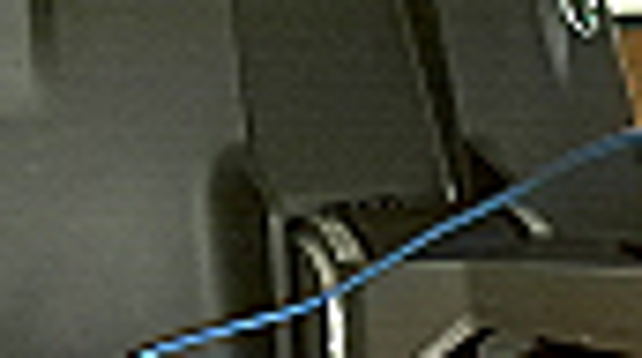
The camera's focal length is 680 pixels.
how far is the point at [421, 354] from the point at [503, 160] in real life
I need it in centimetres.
27.1 centimetres
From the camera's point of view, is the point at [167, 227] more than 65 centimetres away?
no
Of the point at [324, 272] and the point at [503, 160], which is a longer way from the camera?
the point at [503, 160]
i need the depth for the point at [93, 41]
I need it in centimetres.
46.0 centimetres
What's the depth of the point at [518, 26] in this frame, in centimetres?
62.8 centimetres
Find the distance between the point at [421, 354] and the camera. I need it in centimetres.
36.1 centimetres
